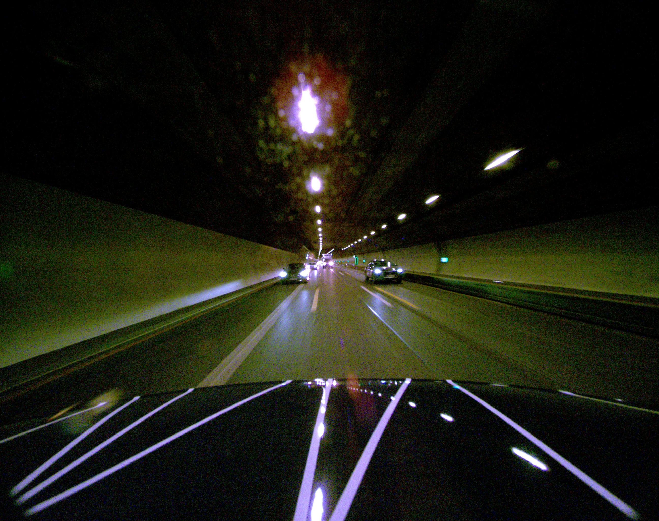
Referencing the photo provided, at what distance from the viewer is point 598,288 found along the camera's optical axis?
891cm

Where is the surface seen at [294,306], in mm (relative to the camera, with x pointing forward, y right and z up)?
(8717, -1363, -1640)

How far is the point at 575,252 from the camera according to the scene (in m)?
9.84

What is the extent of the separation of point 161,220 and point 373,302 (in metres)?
7.64

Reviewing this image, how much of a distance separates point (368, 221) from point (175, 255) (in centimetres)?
1670

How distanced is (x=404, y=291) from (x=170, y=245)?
10.1 m

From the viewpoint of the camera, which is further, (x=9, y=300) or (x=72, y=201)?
(x=72, y=201)

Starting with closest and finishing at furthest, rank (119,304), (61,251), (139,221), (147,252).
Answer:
(61,251)
(119,304)
(139,221)
(147,252)

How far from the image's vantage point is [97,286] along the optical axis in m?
5.18

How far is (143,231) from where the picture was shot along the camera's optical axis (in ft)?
21.2

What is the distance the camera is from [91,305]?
16.3ft

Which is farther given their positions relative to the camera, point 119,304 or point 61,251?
point 119,304

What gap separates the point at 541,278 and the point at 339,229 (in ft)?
60.5

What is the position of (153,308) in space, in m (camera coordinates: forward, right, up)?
(6.57, -5.04, -1.29)

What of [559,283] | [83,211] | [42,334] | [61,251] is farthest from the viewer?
[559,283]

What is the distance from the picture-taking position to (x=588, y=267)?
9339 millimetres

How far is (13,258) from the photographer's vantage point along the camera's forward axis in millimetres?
3811

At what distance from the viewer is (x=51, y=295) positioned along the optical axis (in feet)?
14.1

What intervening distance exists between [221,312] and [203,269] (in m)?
2.73

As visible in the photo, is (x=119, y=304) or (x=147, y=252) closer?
(x=119, y=304)

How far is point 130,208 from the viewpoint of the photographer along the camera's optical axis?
5.86 meters

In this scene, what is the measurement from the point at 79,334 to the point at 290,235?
78.4 ft

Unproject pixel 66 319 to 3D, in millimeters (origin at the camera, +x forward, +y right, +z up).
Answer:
(4438, -5071, -1088)
